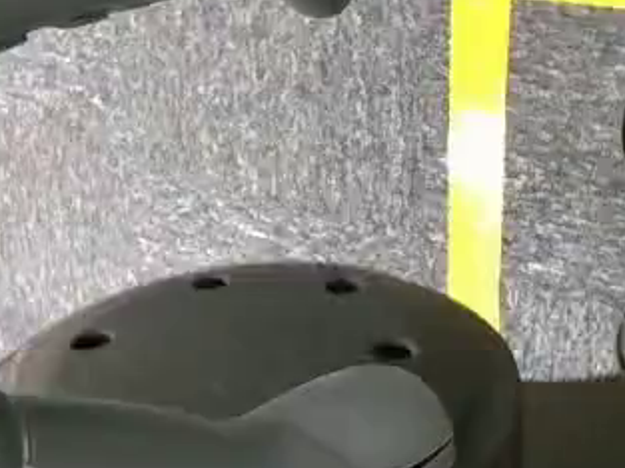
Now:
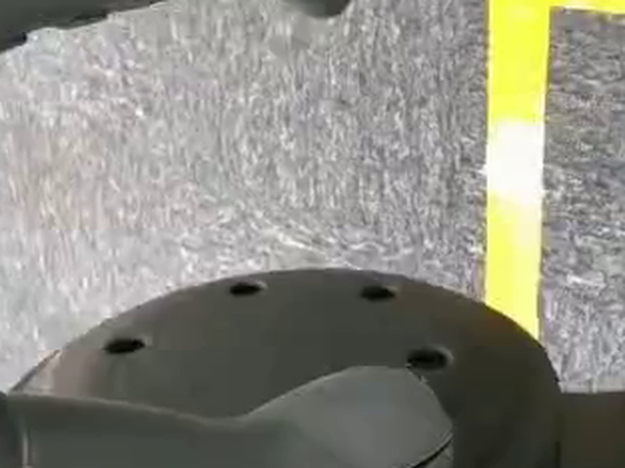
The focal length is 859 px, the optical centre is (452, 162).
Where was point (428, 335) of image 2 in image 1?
[393, 328]
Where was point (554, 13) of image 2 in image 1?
[515, 3]
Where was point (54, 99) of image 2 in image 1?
[9, 86]
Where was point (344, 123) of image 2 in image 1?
[306, 111]
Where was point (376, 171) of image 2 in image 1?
[338, 159]
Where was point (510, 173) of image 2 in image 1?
[470, 162]
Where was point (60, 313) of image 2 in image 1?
[17, 304]
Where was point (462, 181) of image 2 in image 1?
[424, 169]
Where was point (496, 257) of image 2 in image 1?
[457, 245]
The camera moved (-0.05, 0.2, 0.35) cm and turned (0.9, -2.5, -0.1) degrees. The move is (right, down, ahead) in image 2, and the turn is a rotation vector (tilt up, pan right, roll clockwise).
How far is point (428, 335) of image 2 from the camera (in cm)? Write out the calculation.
Same point in image 1: (393, 328)
Lens distortion: small
Corrected for the turn = (393, 328) rotated by (-0.9, 2.5, 0.1) degrees = (430, 342)
Parallax in y = 342 - 335 = 7 px, too small to triangulate
Estimated depth: about 18.8 cm
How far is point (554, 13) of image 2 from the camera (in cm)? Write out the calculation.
Same point in image 1: (515, 3)
Lens distortion: small
Corrected for the turn = (515, 3) rotated by (-0.9, 2.5, 0.1) degrees = (553, 16)
Parallax in y = 16 - 13 = 3 px, too small to triangulate
Estimated depth: about 74.8 cm
